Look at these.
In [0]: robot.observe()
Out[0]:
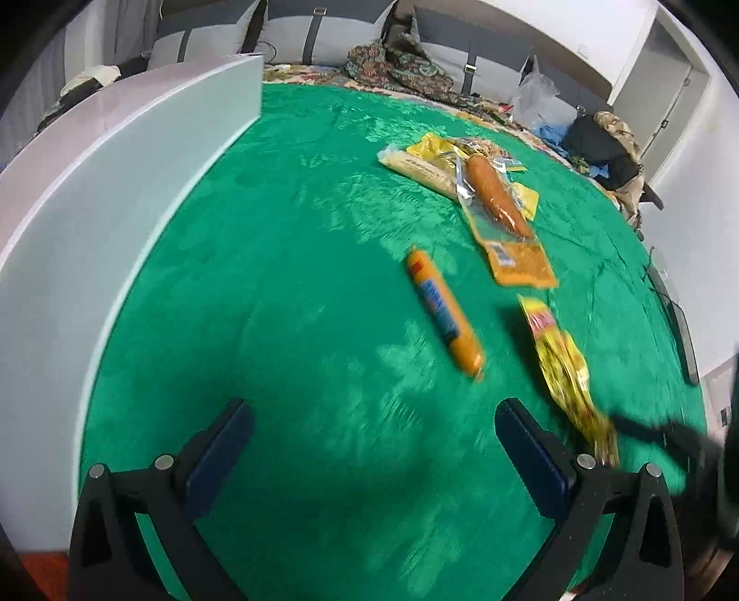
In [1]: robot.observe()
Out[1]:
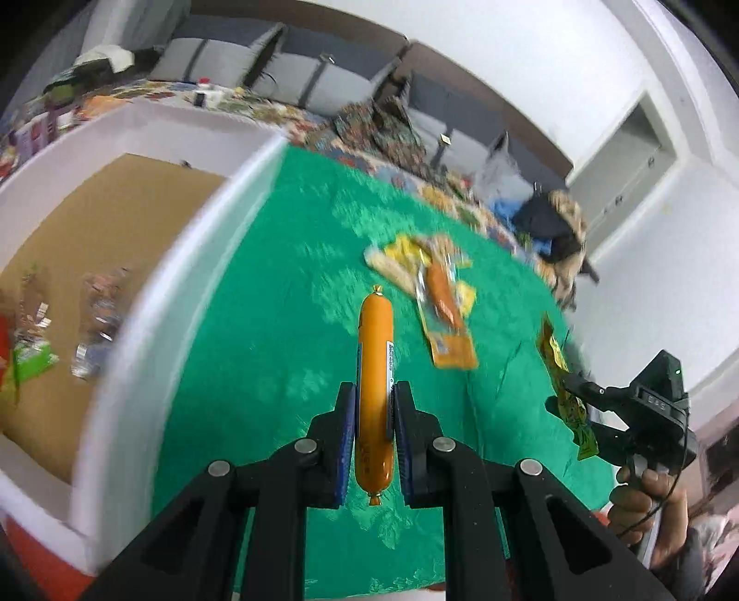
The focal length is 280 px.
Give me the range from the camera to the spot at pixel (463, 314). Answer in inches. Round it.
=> 17 inches.
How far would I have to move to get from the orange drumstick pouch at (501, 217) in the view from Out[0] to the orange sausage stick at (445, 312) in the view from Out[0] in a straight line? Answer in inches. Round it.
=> 6 inches.
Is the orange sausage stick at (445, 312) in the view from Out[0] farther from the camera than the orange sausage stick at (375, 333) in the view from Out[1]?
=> Yes.
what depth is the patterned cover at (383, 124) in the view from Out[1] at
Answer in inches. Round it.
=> 42 inches.
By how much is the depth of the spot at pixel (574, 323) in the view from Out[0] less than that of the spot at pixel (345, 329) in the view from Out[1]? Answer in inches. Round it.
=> 4 inches.
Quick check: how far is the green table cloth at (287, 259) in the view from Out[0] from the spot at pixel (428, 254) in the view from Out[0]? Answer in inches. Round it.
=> 4 inches.
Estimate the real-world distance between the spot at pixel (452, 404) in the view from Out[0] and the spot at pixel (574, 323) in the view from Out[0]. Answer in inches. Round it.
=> 6 inches.
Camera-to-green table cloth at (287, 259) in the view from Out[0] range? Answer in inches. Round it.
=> 7 inches.
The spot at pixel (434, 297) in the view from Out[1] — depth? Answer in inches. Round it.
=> 16 inches.
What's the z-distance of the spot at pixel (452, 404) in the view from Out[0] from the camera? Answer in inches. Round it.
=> 6 inches.
